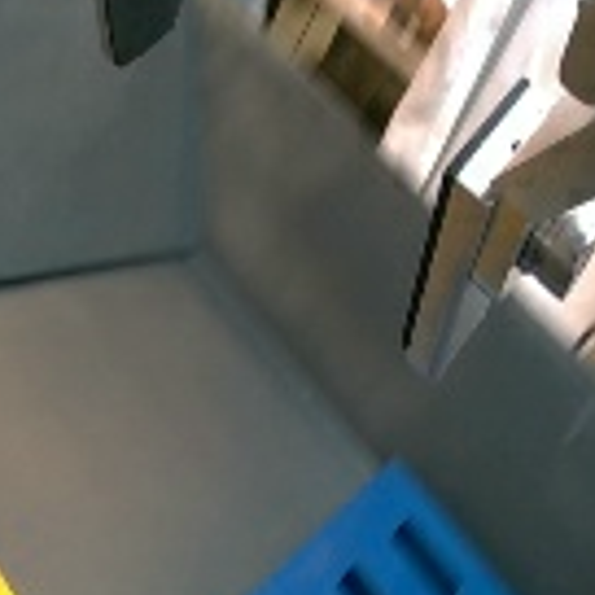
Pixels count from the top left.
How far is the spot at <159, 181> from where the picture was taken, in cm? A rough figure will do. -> About 57 cm from the camera.
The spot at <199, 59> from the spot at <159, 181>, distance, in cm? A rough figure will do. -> Straight line: 11 cm.
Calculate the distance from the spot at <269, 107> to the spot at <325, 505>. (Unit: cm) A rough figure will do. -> roughly 26 cm
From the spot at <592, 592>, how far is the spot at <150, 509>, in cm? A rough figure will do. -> About 31 cm.
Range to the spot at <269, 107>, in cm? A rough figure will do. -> The camera is 59 cm from the spot at <269, 107>.
